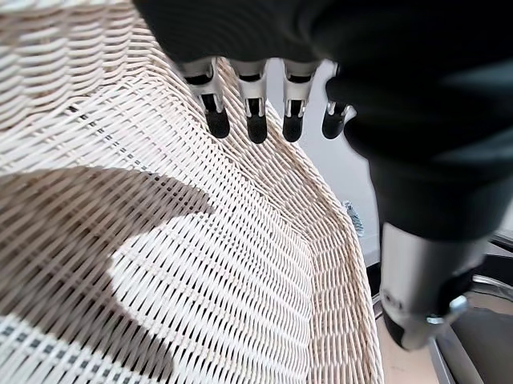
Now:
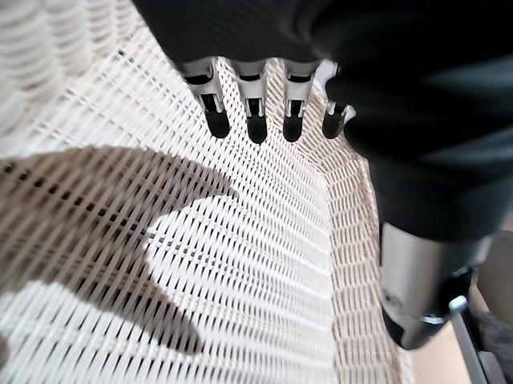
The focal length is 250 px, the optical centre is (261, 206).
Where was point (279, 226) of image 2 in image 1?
[244, 309]
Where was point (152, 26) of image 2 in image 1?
on the gripper
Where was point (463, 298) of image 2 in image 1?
on the gripper
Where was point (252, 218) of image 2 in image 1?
[207, 301]
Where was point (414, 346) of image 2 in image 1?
on the gripper
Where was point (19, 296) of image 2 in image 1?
out of view
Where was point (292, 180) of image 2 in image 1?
[268, 249]
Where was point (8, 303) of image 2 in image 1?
out of view
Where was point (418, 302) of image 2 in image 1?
on the gripper
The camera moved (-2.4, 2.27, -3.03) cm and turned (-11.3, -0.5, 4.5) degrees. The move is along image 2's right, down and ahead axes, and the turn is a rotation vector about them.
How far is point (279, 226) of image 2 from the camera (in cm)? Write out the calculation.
Match in image 1: (244, 309)
Lens distortion: small
Corrected for the turn = (244, 309) rotated by (11.3, 0.5, -4.5) degrees = (253, 256)
Parallax in y = 256 − 226 = 30 px
Pixels from centre = 256 − 206 = 50 px
Depth = (focal length × move down − pixels from centre × move ahead) ÷ parallax = (250 × 2.27 − 50 × (-3.03)) ÷ 30 = (567.5 − (-151.5)) ÷ 30 = 719 ÷ 30 = 24.0 cm
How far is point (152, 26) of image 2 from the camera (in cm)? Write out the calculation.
Match in image 1: it moves with the camera, so can't triangulate
Depth by eye ≈ 6.8 cm
